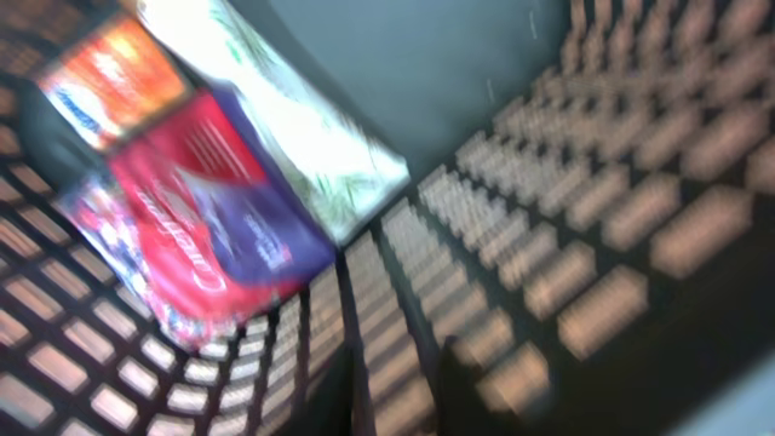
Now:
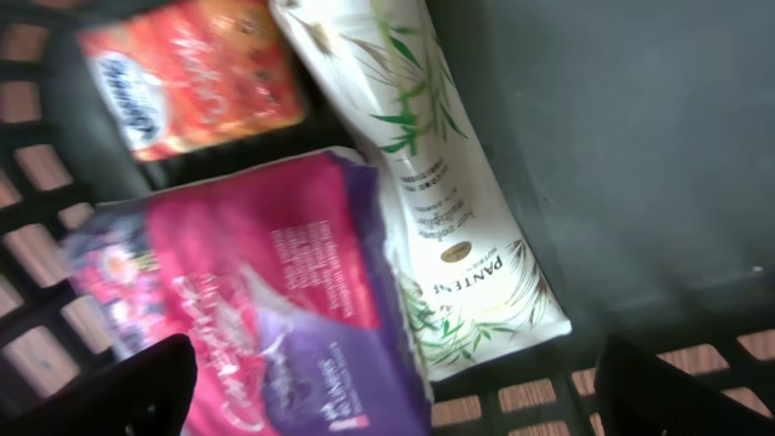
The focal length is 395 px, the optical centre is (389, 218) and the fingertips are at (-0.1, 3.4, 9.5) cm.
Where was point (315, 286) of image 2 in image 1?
[222, 166]
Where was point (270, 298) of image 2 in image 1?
[198, 182]
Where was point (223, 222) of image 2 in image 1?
[155, 147]
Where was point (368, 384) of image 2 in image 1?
[278, 224]
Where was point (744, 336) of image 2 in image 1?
[493, 118]
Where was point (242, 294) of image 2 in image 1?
[180, 186]
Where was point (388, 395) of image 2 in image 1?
[294, 228]
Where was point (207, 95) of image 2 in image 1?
[125, 92]
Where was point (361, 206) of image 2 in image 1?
[232, 114]
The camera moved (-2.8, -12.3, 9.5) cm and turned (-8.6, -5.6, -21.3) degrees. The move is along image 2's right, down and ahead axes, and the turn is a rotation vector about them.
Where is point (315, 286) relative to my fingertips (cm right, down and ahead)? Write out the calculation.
Match in image 1: (222, 166)
Lens distortion: small
Corrected for the turn = (222, 166) rotated by (8.6, 5.6, 21.3) degrees = (300, 57)
Parallax in y = 57 - 286 = -229 px
Pixels from centre = 57 - 218 = -161 px
Depth = (focal length * move down - pixels from centre * move ahead) / parallax = (395 * (-12.3) - (-161) * 9.5) / (-229) = (-4858.5 - (-1529.5)) / (-229) = -3329 / (-229) = 14.5 cm
Right of the camera = (x - centre x) * depth / focal length = (315 - 389) * 14.5 / 395 = -2.7 cm
Down from the camera = (y - centre y) * depth / focal length = (286 - 218) * 14.5 / 395 = 2.5 cm
From the fingertips = (right, down, depth) - fingertips = (-2.7, 2.5, 14.5) - (-0.1, 3.4, 9.5) = (-2.6, -0.9, 5.0) cm
Is that point where the fingertips would close? no
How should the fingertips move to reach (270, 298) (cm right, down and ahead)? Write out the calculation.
Match in image 1: (198, 182)
Lens distortion: small
Corrected for the turn = (198, 182) rotated by (8.6, 5.6, 21.3) degrees = (273, 64)
Parallax in y = 64 - 298 = -234 px
Pixels from centre = 64 - 218 = -154 px
Depth = (focal length * move down - pixels from centre * move ahead) / parallax = (395 * (-12.3) - (-154) * 9.5) / (-234) = (-4858.5 - (-1463)) / (-234) = -3395.5 / (-234) = 14.5 cm
Right of the camera = (x - centre x) * depth / focal length = (270 - 389) * 14.5 / 395 = -4.4 cm
Down from the camera = (y - centre y) * depth / focal length = (298 - 218) * 14.5 / 395 = 2.9 cm
From the fingertips = (right, down, depth) - fingertips = (-4.4, 2.9, 14.5) - (-0.1, 3.4, 9.5) = (-4.3, -0.5, 5.0) cm
Is that point where the fingertips would close? no
